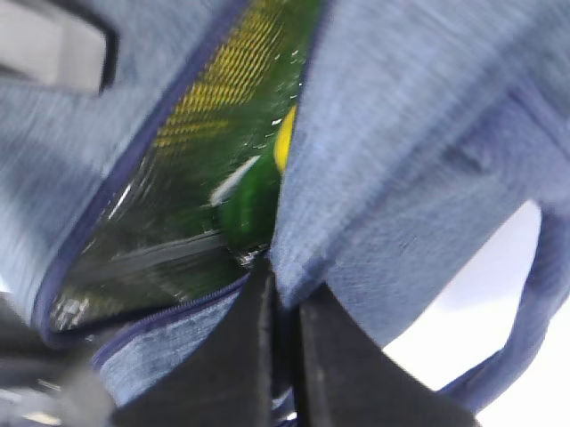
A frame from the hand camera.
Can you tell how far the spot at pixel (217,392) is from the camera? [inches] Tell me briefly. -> About 2.5 inches from the camera.
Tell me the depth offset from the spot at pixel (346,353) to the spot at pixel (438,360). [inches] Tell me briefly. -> 6.4 inches more distance.
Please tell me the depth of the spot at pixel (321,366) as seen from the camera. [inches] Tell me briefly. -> 2.8 inches, roughly.
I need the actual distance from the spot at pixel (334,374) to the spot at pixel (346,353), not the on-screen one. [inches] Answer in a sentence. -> It's about 0.3 inches.
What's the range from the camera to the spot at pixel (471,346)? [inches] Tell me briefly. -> Close to 8.9 inches.
